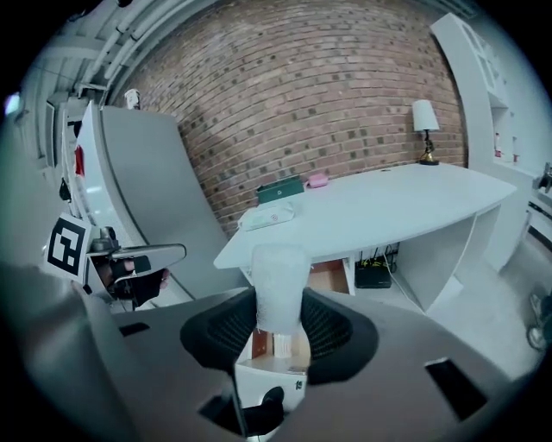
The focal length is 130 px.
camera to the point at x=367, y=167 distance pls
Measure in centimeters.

around 68.9 centimeters

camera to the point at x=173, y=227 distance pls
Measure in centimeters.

around 57.4 centimeters

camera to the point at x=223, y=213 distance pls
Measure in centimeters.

around 96.7 centimeters

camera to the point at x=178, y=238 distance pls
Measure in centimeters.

around 59.0 centimeters

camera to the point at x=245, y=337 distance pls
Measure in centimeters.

around 7.8 centimeters

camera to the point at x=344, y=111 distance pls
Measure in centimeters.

around 56.9 centimeters

